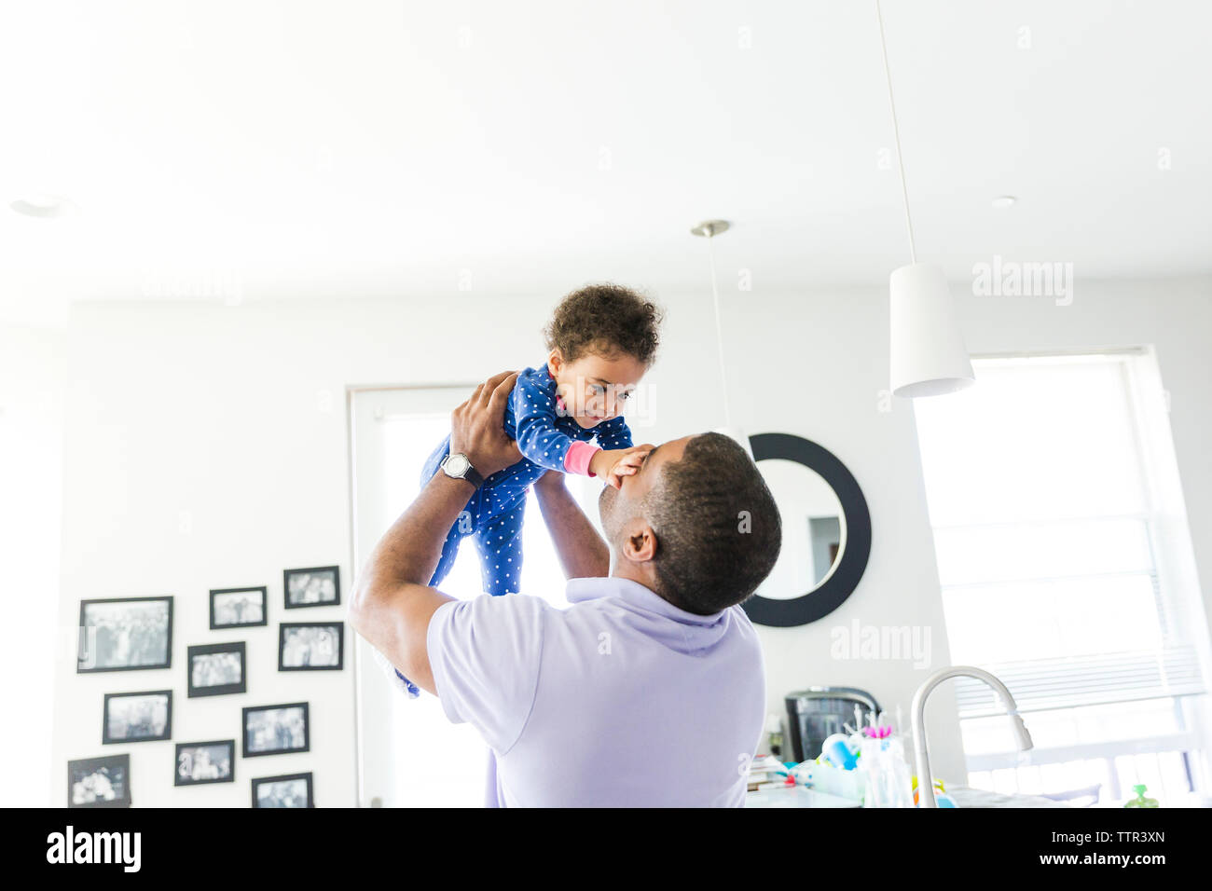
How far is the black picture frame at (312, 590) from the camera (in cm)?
328.7
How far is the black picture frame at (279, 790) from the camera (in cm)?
315.3
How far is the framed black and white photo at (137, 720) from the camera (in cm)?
311.9
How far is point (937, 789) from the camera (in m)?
2.29
